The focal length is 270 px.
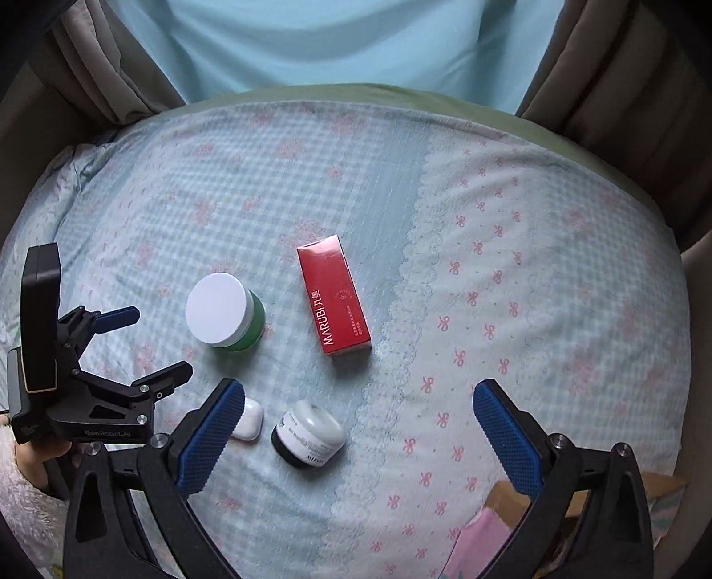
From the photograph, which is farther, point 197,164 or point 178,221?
point 197,164

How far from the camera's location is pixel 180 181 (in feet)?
1.166

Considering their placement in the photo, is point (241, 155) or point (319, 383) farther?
point (241, 155)

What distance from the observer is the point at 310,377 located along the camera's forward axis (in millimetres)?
256

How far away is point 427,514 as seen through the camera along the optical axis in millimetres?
202

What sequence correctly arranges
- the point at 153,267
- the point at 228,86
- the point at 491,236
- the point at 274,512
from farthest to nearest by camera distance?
the point at 228,86 → the point at 153,267 → the point at 491,236 → the point at 274,512

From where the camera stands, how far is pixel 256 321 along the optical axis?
25.6 cm

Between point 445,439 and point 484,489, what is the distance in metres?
0.076

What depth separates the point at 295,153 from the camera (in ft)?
1.119

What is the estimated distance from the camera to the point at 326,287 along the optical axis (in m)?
0.238

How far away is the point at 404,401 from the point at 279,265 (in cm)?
19.3

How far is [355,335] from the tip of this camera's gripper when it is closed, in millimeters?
95

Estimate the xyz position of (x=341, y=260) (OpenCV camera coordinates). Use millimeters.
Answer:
(-13, -37, 244)

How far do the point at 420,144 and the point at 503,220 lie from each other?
6.12 inches

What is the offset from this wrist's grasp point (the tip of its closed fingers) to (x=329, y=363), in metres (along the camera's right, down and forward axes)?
(-0.027, 0.023, 0.129)

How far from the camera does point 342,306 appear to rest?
9.13 inches

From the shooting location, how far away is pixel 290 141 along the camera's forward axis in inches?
13.79

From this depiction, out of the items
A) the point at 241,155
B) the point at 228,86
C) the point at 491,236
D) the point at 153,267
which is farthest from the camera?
the point at 228,86

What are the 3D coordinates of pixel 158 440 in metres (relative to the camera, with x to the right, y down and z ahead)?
(-0.065, 0.045, 0.063)

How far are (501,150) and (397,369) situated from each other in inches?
13.26

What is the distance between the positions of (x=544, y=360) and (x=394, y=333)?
0.550 ft

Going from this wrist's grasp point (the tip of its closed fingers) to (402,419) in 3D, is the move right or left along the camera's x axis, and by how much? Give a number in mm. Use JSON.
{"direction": "right", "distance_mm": 42}

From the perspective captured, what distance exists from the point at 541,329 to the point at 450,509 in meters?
0.210

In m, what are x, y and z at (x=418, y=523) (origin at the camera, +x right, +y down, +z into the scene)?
(0.062, 0.219, 0.200)

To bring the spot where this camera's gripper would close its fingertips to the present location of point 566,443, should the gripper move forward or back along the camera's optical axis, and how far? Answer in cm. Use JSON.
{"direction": "back", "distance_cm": 7.1}

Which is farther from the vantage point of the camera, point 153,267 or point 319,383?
point 153,267

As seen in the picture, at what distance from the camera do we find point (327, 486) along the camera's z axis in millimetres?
221
